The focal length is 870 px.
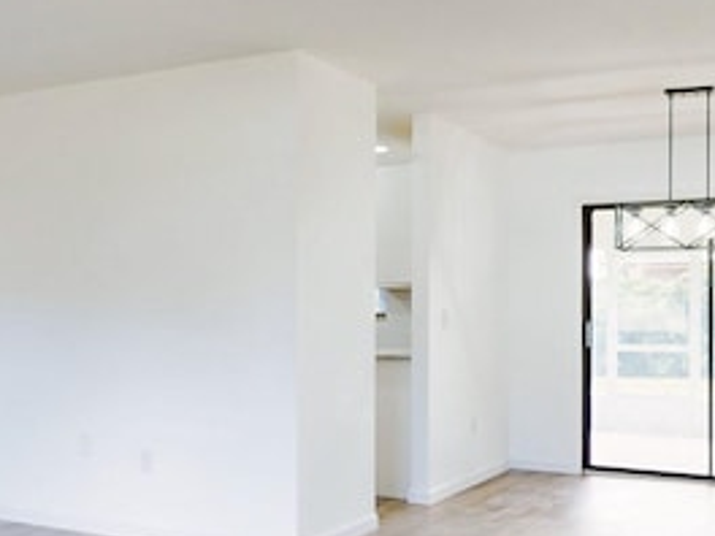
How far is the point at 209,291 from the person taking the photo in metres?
4.85

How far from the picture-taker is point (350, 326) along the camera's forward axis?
4995 mm

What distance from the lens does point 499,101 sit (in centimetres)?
556

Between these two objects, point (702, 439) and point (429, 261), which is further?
point (702, 439)

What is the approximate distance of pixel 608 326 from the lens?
23.6 feet

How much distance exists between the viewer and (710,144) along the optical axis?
643cm

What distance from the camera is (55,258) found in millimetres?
5454

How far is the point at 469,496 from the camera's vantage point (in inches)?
236

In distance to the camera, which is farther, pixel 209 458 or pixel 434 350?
pixel 434 350

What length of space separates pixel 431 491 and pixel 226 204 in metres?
2.42

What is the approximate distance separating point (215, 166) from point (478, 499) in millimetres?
2893

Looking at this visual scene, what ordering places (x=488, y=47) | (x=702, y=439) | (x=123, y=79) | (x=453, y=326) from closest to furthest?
(x=488, y=47), (x=123, y=79), (x=453, y=326), (x=702, y=439)

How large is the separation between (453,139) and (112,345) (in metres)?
2.80

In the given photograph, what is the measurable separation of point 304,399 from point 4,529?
2200 mm

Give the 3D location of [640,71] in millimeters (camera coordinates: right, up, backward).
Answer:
(1590, 1091, -4797)

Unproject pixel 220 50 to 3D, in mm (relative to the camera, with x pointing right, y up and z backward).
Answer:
(-691, 1117, -4610)

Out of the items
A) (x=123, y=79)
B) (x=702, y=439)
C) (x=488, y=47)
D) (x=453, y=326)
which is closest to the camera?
(x=488, y=47)

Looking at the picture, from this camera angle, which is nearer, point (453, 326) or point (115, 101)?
point (115, 101)

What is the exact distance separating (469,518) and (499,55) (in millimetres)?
2813

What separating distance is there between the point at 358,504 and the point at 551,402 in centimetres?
251

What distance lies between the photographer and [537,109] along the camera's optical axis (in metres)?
5.75

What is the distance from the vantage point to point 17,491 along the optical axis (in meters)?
5.54

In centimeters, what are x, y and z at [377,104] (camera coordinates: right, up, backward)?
(15, 105, -567)
